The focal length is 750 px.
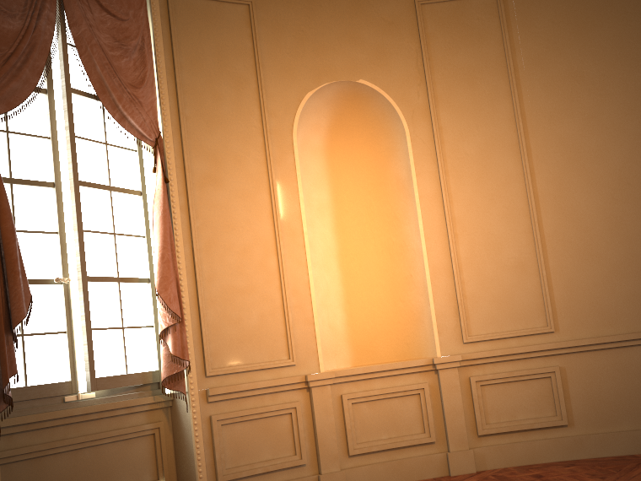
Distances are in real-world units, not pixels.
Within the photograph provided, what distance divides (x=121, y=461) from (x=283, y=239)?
6.27 ft

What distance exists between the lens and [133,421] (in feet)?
16.2

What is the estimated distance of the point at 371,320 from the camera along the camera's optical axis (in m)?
6.15

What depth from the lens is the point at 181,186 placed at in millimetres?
5270

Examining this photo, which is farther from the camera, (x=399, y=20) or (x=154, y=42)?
(x=399, y=20)

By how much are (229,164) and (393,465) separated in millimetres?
2534

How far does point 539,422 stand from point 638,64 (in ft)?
9.33

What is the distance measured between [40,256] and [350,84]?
2.76 meters

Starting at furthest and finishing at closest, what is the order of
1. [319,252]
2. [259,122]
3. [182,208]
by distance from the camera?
1. [319,252]
2. [259,122]
3. [182,208]

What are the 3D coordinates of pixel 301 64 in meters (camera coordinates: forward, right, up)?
(5.91, -0.15, 1.38)

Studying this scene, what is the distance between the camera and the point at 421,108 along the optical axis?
6.03 metres

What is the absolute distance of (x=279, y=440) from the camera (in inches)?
208

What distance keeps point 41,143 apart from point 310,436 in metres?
2.71

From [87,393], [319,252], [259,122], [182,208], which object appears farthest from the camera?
[319,252]

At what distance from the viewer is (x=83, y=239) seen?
15.7 ft

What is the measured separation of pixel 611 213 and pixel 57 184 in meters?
4.00

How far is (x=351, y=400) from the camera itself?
5.53 meters

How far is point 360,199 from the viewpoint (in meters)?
6.30

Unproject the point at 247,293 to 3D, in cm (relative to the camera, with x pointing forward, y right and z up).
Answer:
(539, -52, -38)

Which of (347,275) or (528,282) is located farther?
(347,275)

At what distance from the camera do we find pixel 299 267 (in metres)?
5.60

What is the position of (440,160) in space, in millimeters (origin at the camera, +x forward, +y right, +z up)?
(5949, 958, 634)
